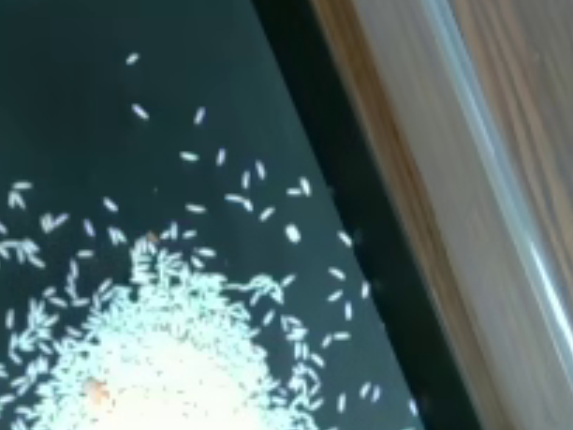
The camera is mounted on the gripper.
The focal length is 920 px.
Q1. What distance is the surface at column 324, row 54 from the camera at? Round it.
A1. About 33 cm

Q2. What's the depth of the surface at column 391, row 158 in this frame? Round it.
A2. About 36 cm

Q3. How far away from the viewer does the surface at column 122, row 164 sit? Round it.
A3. About 34 cm

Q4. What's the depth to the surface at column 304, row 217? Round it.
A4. About 35 cm

